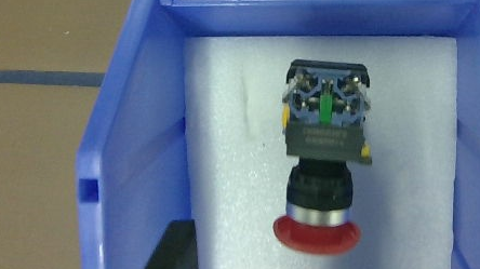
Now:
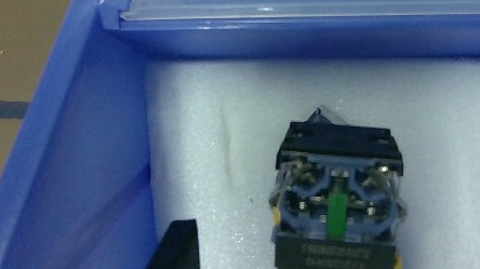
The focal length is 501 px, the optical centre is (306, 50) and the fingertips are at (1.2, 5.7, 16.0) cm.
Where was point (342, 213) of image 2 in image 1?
[329, 108]
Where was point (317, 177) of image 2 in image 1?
[313, 84]
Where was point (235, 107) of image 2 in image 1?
[252, 71]
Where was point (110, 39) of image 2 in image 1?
[164, 14]
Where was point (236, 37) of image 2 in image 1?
[255, 13]
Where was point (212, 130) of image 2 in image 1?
[234, 89]
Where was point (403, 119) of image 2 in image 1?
[380, 80]
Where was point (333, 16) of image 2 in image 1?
out of view
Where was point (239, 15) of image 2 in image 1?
out of view
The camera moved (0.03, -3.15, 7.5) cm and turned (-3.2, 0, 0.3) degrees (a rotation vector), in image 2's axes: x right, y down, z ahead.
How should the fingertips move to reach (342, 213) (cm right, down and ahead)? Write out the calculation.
Match in image 1: (329, 108)
Lens distortion: small
With the camera's turn undone = (329, 108) rotated by (3.2, 0, -0.3) degrees = (329, 80)
Shift in y = 80 - 213 = -133 px
Pixels from centre = 80 - 50 = 30 px
Depth = (focal length * move down - pixels from centre * move ahead) / shift = (501 * (-3.15) - 30 * 7.5) / (-133) = (-1578.15 - 225) / (-133) = -1803.15 / (-133) = 13.6 cm
Right of the camera = (x - centre x) * depth / focal length = (342 - 306) * 13.6 / 501 = 1.0 cm
Down from the camera = (y - centre y) * depth / focal length = (213 - 50) * 13.6 / 501 = 4.4 cm
From the fingertips = (right, down, depth) - fingertips = (1.0, 4.4, 13.6) - (1.2, 5.7, 16.0) = (-0.2, -1.3, -2.4) cm
If I closed now, would that point be between the fingertips? maybe
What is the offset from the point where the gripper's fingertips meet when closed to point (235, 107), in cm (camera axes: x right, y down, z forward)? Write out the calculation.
Match in image 1: (252, 71)
Lens distortion: small
With the camera's turn undone = (252, 71) rotated by (3.2, 0, -0.3) degrees = (252, 43)
Shift in y = 43 - 107 = -64 px
Pixels from centre = 43 - 50 = -7 px
Depth = (focal length * move down - pixels from centre * move ahead) / shift = (501 * (-3.15) - (-7) * 7.5) / (-64) = (-1578.15 - (-52.5)) / (-64) = -1525.65 / (-64) = 23.8 cm
Right of the camera = (x - centre x) * depth / focal length = (235 - 306) * 23.8 / 501 = -3.4 cm
Down from the camera = (y - centre y) * depth / focal length = (107 - 50) * 23.8 / 501 = 2.7 cm
From the fingertips = (right, down, depth) - fingertips = (-3.4, 2.7, 23.8) - (1.2, 5.7, 16.0) = (-4.6, -3.0, 7.8) cm
If I closed now, would that point be between the fingertips? no
